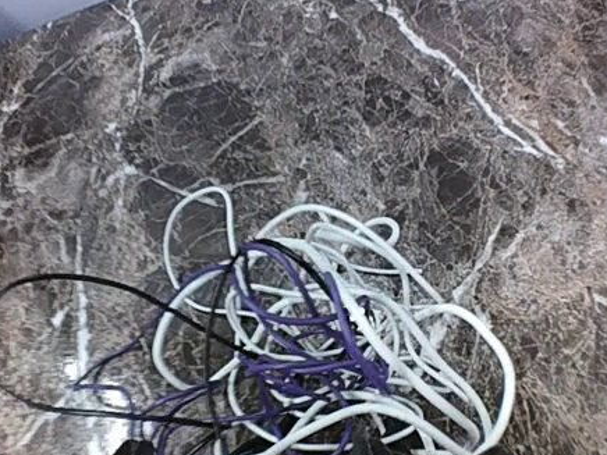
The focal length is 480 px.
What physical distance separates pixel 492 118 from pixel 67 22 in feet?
1.176

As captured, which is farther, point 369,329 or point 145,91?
point 145,91

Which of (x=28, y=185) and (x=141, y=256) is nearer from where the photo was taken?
(x=141, y=256)

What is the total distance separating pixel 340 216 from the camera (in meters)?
0.212

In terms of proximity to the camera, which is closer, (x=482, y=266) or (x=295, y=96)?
(x=482, y=266)

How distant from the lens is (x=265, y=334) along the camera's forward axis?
7.21 inches

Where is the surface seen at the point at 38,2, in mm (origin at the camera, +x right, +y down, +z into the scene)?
(-267, -233, 397)

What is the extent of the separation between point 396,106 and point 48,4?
0.384m

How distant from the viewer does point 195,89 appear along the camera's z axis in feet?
0.905

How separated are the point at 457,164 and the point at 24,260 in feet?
0.746

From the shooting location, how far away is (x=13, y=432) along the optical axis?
0.173 meters

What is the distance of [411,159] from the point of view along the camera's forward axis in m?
0.225

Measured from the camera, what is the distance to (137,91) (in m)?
0.285

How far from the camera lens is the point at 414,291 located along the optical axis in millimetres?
189

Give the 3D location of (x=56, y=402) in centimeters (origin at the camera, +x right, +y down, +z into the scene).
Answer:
(-10.7, 7.8, 18.0)

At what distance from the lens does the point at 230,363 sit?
0.180 meters

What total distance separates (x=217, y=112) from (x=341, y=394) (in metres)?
0.175
